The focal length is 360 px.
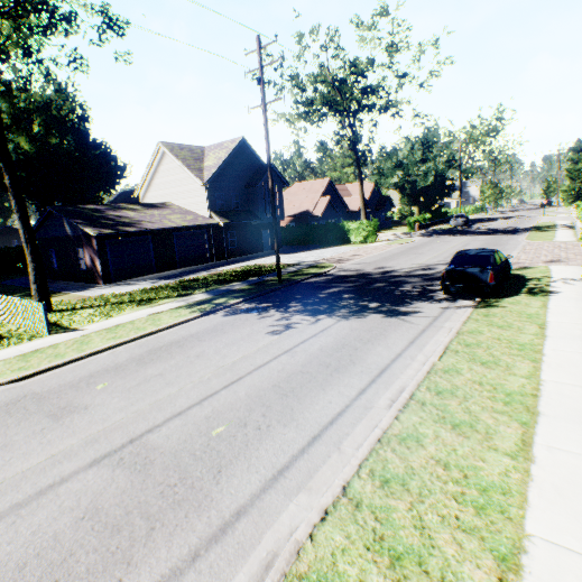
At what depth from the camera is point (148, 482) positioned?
17.6 ft

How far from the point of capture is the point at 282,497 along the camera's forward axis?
16.1 ft

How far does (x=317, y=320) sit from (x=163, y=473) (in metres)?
7.67

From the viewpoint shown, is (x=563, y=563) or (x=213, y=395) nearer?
(x=563, y=563)

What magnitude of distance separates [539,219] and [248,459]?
56.8 metres

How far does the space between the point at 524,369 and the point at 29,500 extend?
29.3 feet

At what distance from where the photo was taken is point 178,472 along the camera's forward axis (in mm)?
5522

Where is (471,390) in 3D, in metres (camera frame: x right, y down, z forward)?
(3.39, 1.85, 6.95)

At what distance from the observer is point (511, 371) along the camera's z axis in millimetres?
7551

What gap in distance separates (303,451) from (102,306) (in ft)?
49.5

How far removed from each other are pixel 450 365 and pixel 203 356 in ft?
20.5

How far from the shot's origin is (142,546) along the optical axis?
170 inches

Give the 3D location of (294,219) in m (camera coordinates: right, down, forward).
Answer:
(0.39, -9.26, 45.18)

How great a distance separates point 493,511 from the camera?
4.33m

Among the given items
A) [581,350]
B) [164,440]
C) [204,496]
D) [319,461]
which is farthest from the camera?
[581,350]

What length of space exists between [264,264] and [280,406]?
2131 centimetres

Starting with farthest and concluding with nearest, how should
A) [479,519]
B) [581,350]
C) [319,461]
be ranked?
[581,350] > [319,461] > [479,519]

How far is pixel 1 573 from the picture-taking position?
162 inches

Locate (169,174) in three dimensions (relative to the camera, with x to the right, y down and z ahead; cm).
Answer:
(-1144, -1108, 3302)

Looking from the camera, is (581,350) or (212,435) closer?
(212,435)

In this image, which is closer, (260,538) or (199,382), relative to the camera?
(260,538)

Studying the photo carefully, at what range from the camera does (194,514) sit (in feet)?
15.6

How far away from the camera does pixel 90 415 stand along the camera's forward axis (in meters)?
7.35
